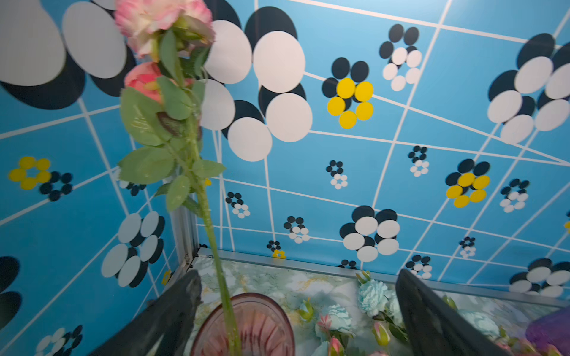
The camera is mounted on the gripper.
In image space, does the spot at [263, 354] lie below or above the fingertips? Below.
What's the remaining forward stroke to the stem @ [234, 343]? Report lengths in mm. Approximately 51 mm.
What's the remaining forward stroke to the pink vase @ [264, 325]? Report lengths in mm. Approximately 68 mm.
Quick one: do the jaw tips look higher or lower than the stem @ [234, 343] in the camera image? Higher.
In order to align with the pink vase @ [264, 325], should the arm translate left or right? Left.
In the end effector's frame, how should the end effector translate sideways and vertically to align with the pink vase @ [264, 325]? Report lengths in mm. Left: 36 mm, then down: 174 mm.
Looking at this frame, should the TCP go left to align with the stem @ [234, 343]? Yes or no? Yes.
